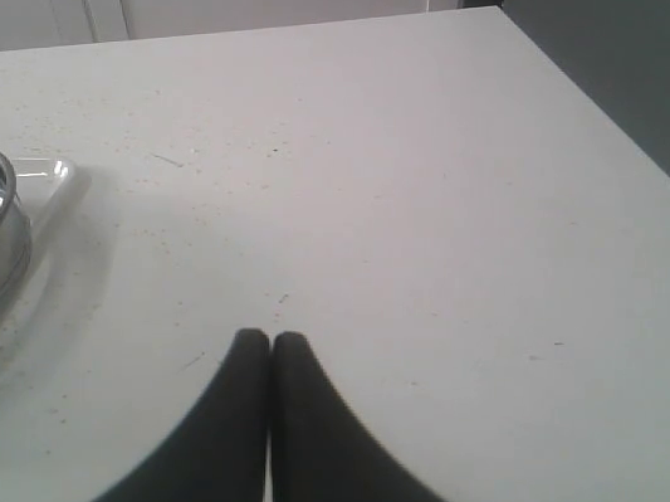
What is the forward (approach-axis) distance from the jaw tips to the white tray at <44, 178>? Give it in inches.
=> 13.8
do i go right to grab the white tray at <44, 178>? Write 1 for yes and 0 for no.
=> 0
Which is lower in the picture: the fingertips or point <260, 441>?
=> point <260, 441>
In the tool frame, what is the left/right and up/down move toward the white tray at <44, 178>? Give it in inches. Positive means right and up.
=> (-6.6, -2.7)
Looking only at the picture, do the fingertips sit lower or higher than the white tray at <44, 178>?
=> lower
